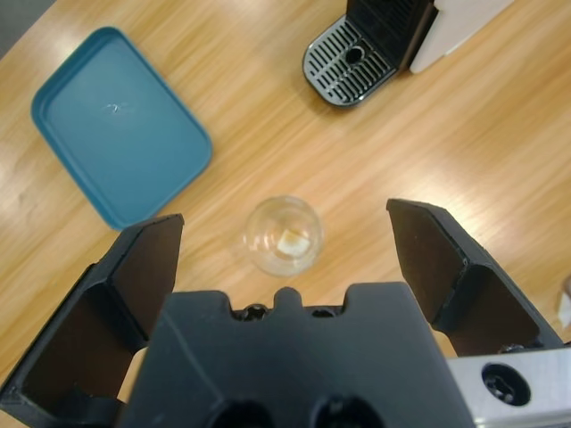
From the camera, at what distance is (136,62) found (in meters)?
0.330

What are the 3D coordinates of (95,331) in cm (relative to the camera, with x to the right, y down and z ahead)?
(-5.3, 2.7, 7.1)

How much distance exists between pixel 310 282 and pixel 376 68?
0.241 meters

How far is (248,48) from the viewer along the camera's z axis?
0.316 m

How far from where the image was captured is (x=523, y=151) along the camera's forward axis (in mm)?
280

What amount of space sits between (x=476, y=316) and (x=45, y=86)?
50.3 cm

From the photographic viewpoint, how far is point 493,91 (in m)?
0.284

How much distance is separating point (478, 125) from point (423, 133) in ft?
0.191

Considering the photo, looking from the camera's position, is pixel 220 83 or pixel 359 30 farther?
pixel 220 83

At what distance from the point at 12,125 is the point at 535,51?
2.173 ft

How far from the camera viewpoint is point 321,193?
1.004ft

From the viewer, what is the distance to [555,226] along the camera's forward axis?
0.276 m

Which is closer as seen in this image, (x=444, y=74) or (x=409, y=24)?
(x=409, y=24)

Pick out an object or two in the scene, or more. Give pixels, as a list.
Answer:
- clear glass (283, 234)

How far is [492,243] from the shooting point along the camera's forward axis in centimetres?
28.4

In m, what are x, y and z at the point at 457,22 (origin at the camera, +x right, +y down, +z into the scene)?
(0.148, -0.185, 0.230)

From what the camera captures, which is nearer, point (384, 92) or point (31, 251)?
point (384, 92)

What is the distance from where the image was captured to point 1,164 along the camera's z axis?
0.356 metres
